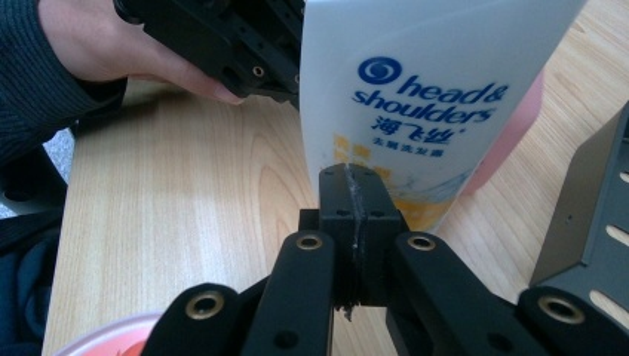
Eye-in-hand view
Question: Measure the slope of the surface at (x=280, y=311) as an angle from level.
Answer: 34°.

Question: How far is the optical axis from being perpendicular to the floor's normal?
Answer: 57°.

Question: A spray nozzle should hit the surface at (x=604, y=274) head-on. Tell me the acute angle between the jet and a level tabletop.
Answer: 89°.

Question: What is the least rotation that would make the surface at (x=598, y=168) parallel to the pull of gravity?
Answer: 0°.

